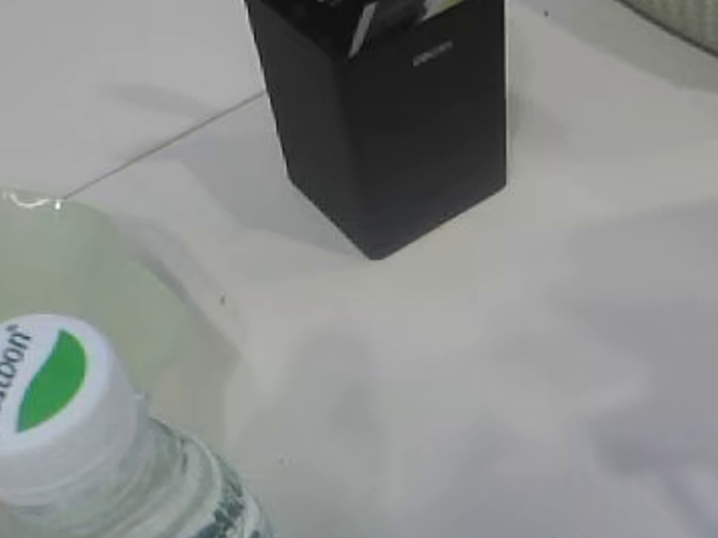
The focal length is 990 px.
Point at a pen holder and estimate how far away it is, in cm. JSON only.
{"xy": [390, 131], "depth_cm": 38.0}
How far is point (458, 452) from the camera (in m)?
0.363
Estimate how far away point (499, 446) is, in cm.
36.3
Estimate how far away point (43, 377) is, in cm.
17.4
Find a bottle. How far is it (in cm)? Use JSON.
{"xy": [113, 500], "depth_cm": 18.7}
